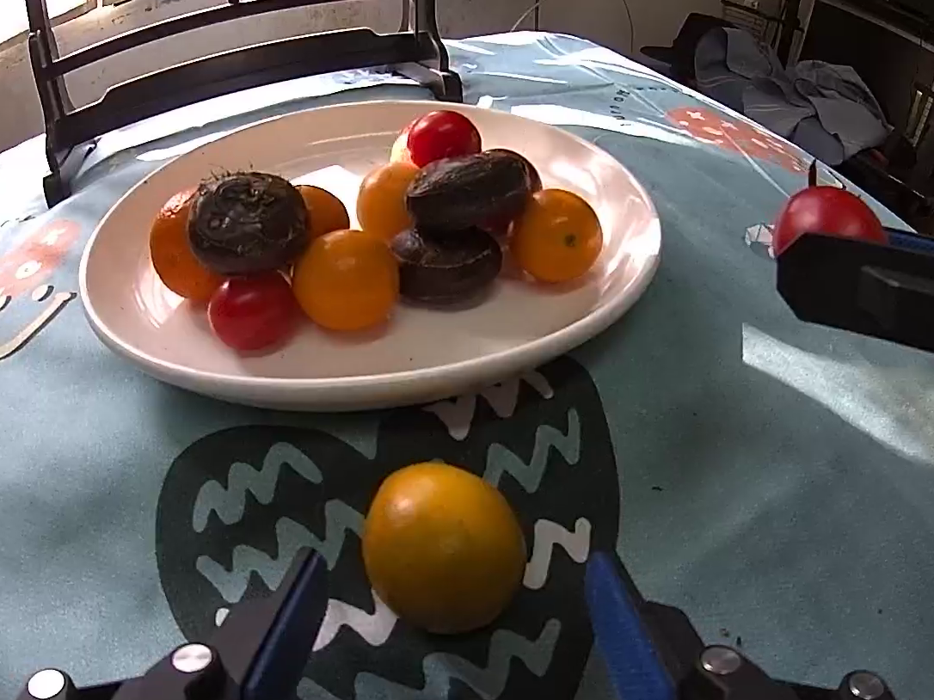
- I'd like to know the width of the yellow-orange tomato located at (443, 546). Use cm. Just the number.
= 3.9
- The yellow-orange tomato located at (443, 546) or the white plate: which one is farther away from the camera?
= white plate
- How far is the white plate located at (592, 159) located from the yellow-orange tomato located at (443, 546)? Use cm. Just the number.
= 22.4
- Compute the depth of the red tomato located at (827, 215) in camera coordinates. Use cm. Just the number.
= 8.4
